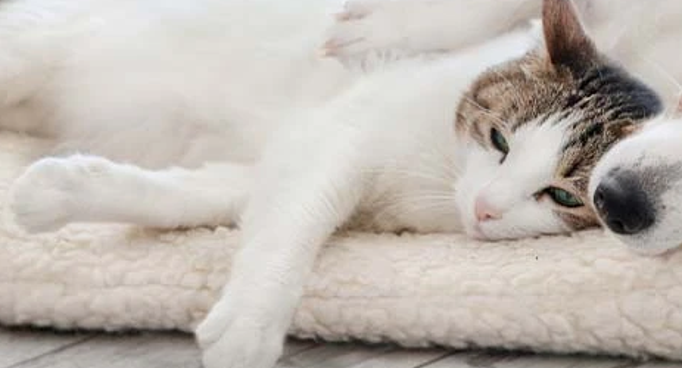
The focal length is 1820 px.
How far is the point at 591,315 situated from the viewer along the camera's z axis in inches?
82.1

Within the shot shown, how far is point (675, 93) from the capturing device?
2.39 metres

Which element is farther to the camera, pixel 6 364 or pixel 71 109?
pixel 71 109

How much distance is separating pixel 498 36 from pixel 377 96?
209 millimetres

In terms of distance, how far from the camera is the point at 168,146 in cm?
262

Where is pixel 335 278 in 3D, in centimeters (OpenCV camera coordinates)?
(-1, 11, 219)

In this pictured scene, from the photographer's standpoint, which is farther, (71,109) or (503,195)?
(71,109)

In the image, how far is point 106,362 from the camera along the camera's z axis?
2174 millimetres

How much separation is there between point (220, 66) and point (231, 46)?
0.11ft

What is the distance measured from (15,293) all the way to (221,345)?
0.36 m

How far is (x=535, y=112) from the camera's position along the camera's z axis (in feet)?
7.29

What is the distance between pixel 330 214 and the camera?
7.36 ft

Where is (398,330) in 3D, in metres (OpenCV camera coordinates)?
(0.07, 0.17, 2.16)

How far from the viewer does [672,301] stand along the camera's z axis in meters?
2.06

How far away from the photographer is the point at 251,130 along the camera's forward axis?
99.7 inches

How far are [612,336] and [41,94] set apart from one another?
103cm

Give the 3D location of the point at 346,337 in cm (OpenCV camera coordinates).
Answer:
(1, 18, 220)

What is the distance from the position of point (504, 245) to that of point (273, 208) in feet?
0.94

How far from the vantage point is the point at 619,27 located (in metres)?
2.53

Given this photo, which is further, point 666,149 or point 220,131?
point 220,131

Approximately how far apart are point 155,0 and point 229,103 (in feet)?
0.86
